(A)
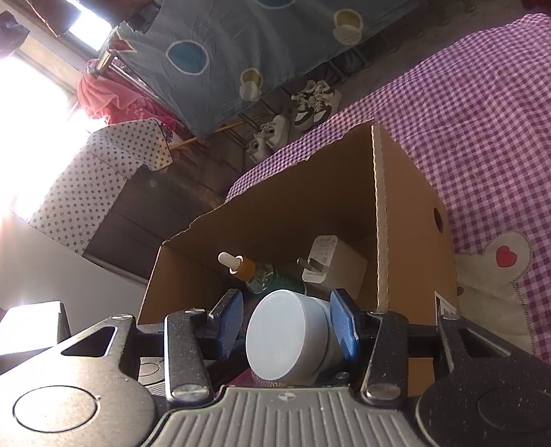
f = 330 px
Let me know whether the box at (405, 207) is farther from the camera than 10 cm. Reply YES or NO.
YES
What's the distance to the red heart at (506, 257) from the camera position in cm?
roughly 18.9 cm
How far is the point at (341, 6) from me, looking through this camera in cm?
roughly 112.0 cm
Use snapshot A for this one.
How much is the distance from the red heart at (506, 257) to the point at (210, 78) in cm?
roughly 157.4 cm
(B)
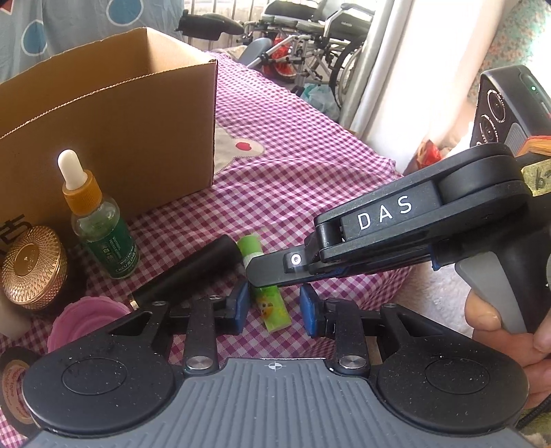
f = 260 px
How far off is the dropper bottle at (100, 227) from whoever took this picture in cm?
roughly 11.5 cm
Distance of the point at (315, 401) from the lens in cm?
roughly 4.8 cm
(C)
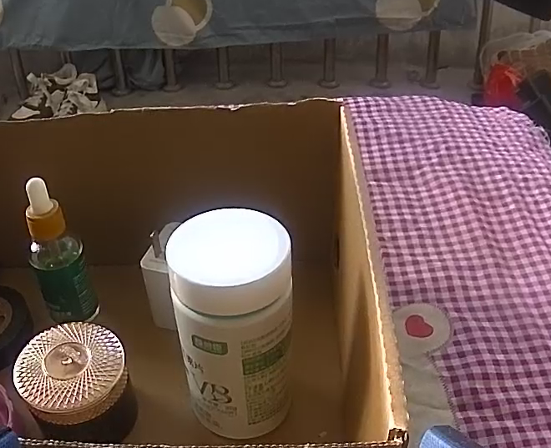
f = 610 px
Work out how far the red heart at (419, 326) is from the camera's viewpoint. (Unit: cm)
roughly 34.9 cm
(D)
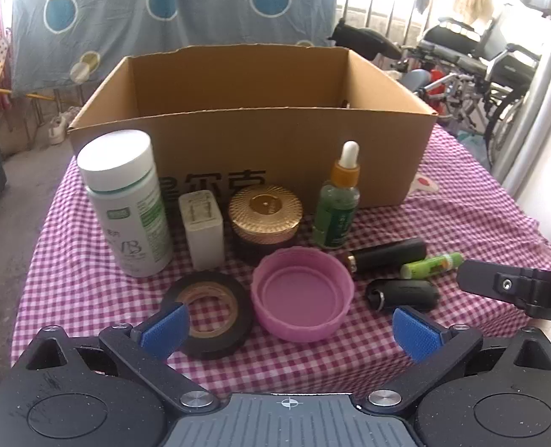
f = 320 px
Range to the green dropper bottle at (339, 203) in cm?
roughly 23.5 cm
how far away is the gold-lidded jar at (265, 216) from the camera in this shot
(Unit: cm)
roughly 23.0 cm
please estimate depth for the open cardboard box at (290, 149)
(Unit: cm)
roughly 24.0 cm
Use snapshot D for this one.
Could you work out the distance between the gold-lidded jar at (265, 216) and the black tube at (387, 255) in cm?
roughly 10.2 cm
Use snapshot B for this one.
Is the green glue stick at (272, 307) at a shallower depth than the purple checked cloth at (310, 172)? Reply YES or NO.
YES
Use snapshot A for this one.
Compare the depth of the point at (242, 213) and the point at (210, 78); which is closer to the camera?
the point at (242, 213)
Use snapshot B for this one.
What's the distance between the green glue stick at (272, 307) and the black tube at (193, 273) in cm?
roughly 5.1 cm
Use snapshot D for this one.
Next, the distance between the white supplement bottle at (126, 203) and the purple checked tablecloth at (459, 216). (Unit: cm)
roughly 32.4 cm
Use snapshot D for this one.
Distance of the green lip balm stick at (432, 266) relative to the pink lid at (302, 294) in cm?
roughly 11.3 cm
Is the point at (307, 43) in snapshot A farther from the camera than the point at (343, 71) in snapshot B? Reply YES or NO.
YES
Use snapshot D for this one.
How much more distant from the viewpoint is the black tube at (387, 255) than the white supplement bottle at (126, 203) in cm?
roughly 5.9 cm
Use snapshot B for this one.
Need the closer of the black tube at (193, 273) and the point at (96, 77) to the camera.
the black tube at (193, 273)
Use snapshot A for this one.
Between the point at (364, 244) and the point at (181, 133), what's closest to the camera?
the point at (364, 244)
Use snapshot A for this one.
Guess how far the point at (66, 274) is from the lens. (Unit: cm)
roughly 87.6 cm
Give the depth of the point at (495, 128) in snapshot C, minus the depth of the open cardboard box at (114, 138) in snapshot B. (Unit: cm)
39.1 cm
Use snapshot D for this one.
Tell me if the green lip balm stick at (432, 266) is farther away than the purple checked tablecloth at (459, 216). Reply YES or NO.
NO
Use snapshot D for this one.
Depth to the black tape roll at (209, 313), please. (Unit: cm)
roughly 21.0 cm
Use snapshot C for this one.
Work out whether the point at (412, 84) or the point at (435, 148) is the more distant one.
the point at (412, 84)
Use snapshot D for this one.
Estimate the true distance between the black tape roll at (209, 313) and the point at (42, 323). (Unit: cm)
roughly 14.0 cm
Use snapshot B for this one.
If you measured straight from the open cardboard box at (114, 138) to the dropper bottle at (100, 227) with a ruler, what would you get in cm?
roughly 5.3 cm
